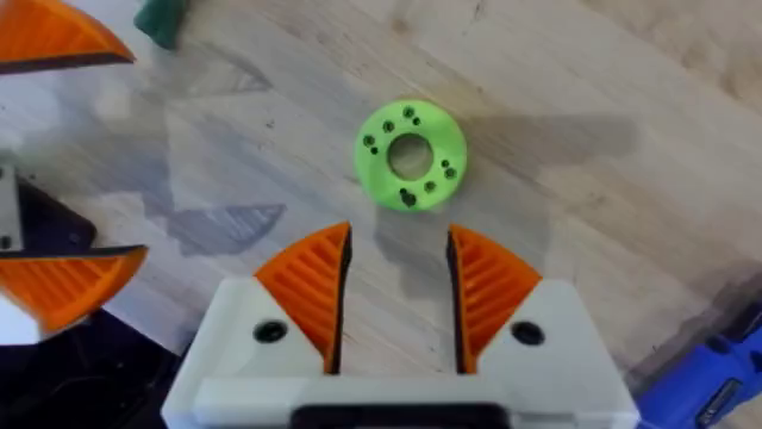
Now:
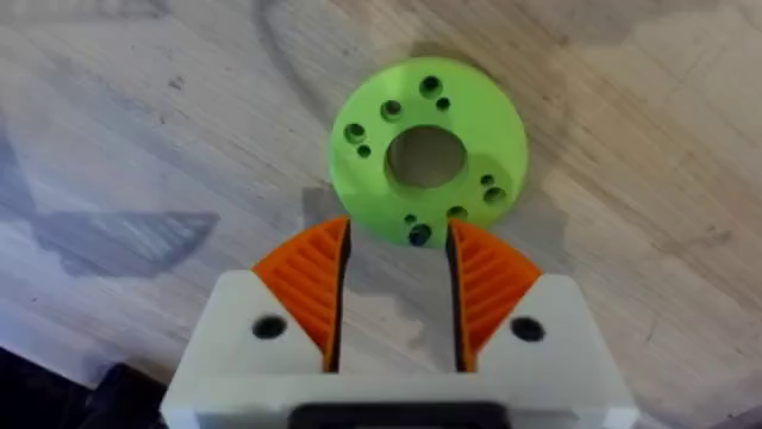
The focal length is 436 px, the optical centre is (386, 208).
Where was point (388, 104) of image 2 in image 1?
[386, 122]
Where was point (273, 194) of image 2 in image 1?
[320, 189]
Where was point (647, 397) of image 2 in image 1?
hidden
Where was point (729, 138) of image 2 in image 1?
[583, 136]
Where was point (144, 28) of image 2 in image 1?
[256, 95]
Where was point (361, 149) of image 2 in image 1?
[372, 149]
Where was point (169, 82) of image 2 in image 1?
[266, 124]
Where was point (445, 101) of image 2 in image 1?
[417, 119]
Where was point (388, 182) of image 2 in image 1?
[389, 168]
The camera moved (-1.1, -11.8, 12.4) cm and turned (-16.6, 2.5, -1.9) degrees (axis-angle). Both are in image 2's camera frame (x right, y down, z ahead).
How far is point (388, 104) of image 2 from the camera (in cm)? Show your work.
Same point in image 1: (386, 122)
Lens distortion: small
With the camera's turn undone = (386, 122) rotated by (16.6, -2.5, 1.9) degrees = (371, -22)
Disparity in y = -22 - 104 = -126 px
Pixels from centre = -22 - 208 = -230 px
Depth = (focal length * move down - pixels from centre * move ahead) / disparity = (436 * (-11.8) - (-230) * 12.4) / (-126) = (-5144.8 - (-2852)) / (-126) = -2292.8 / (-126) = 18.2 cm
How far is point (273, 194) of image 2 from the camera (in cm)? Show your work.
Same point in image 1: (320, 189)
Lens distortion: small
With the camera's turn undone = (320, 189) rotated by (16.6, -2.5, 1.9) degrees = (299, 54)
Disparity in y = 54 - 194 = -140 px
Pixels from centre = 54 - 208 = -154 px
Depth = (focal length * move down - pixels from centre * move ahead) / disparity = (436 * (-11.8) - (-154) * 12.4) / (-140) = (-5144.8 - (-1909.6)) / (-140) = -3235.2 / (-140) = 23.1 cm
